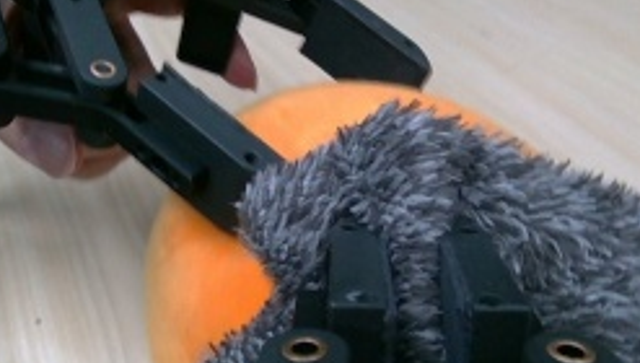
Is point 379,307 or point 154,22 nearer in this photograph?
point 379,307

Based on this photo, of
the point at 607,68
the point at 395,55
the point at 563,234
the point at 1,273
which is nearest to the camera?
the point at 563,234

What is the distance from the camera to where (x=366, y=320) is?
0.236 ft

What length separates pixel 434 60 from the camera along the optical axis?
37.0 centimetres

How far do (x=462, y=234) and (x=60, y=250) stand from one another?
0.730 ft

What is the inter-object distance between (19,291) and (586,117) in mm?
300

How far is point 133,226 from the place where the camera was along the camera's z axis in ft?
0.886

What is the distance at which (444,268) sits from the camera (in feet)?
0.281

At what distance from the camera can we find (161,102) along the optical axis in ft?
0.380

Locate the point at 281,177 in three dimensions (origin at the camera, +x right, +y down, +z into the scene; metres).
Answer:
(-0.007, -0.001, 0.097)

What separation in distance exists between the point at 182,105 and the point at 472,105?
251 millimetres

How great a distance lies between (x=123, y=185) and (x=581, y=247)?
247 millimetres

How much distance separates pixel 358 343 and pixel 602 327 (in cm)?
4.3

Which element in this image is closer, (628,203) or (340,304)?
(340,304)

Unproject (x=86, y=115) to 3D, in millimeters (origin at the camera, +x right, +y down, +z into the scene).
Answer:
(-50, -14, 124)

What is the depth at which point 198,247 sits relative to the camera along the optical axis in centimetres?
11.7

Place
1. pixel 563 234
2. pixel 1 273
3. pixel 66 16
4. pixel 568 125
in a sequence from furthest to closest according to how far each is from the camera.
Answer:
pixel 568 125 → pixel 1 273 → pixel 66 16 → pixel 563 234

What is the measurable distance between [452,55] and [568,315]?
1.002 ft

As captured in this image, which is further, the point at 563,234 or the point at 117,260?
the point at 117,260

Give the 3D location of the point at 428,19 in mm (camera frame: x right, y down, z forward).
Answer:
(79, -117, 413)

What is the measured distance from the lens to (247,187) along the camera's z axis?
9.8 centimetres

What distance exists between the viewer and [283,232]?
95mm

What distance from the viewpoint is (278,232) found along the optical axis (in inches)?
3.73
